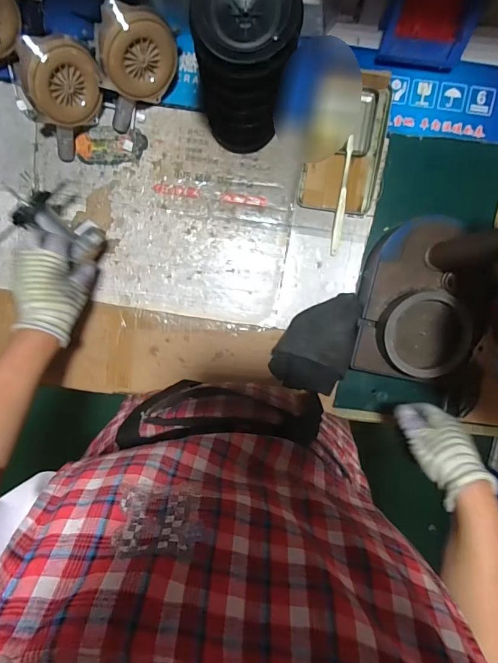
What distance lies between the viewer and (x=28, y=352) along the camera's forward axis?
425 millimetres

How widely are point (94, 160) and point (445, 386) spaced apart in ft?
2.278

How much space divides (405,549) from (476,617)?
213mm

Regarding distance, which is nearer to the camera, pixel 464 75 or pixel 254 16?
pixel 254 16

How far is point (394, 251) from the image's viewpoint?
1.904 ft

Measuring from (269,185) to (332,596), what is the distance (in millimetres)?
561

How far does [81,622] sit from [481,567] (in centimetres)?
38.9

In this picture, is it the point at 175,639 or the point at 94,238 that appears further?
the point at 94,238

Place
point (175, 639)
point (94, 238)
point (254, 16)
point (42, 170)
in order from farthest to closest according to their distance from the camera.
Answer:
point (42, 170) → point (94, 238) → point (254, 16) → point (175, 639)

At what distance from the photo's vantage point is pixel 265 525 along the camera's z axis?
20.3 cm

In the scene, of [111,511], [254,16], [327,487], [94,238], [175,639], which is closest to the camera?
[175,639]

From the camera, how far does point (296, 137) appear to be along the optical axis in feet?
1.931

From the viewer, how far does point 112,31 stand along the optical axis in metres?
0.469

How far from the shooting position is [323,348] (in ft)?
1.893

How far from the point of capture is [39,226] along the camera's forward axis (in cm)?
50.2

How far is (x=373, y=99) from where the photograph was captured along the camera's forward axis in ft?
1.929

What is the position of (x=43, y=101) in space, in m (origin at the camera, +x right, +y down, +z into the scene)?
(-0.275, -0.306, 0.489)

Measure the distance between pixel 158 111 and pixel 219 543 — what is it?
2.020ft

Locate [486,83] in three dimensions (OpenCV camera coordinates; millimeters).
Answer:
(361, -379, 602)

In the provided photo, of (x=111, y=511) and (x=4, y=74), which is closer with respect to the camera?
(x=111, y=511)

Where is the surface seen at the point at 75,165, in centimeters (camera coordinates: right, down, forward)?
(-28.0, -26.5, 58.8)

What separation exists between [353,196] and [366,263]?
10.9 cm

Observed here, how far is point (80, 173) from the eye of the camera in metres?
0.590
